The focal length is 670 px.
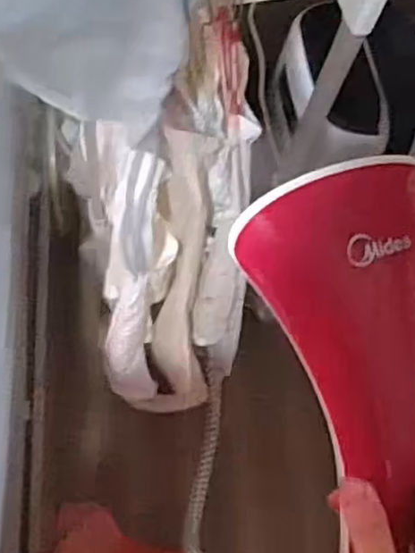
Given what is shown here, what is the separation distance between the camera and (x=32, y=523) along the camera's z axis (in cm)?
108.7

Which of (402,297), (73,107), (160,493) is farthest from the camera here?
(160,493)

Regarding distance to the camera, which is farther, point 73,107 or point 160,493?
point 160,493

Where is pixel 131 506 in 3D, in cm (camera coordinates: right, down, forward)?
(-17.2, 48.4, 148.4)

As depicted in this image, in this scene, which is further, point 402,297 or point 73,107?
point 73,107

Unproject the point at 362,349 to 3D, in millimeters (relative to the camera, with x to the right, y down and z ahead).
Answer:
(85, 40, 409)

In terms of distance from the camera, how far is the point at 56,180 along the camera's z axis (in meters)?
1.316

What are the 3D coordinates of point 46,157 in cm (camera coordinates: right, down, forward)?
(-32.0, -23.6, 127.7)

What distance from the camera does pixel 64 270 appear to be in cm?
142.9

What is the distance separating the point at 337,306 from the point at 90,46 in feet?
0.956

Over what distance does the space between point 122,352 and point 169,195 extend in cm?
29.4

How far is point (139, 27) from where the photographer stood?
1.650 ft

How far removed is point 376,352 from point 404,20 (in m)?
0.973

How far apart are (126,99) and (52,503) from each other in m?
1.105

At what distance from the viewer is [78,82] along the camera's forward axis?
579mm

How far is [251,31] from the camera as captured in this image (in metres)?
1.251

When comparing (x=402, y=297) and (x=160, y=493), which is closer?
(x=402, y=297)

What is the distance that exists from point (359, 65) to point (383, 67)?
4.0 cm

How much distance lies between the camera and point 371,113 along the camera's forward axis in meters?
1.201

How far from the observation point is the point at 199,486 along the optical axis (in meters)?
1.162

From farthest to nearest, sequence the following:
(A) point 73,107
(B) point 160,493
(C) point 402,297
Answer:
(B) point 160,493 → (A) point 73,107 → (C) point 402,297

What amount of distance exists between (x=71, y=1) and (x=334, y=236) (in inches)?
10.09

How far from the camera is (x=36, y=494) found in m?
1.109
